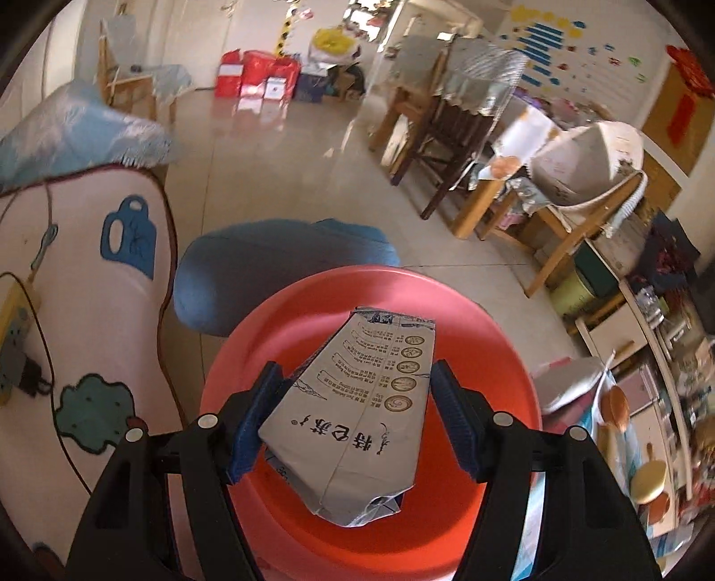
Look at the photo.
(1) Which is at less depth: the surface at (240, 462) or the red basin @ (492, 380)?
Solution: The nearer one is the surface at (240, 462).
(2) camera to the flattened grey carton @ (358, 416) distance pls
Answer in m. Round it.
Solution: That's 0.09 meters.
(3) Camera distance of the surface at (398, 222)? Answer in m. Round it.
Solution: Close to 1.22 meters.
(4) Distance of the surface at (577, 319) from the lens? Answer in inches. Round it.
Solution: The surface at (577, 319) sits about 45 inches away.
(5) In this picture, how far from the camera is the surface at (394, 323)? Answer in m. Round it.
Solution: That's 0.14 meters.
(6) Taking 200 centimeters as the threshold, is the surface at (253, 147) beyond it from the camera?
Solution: No.
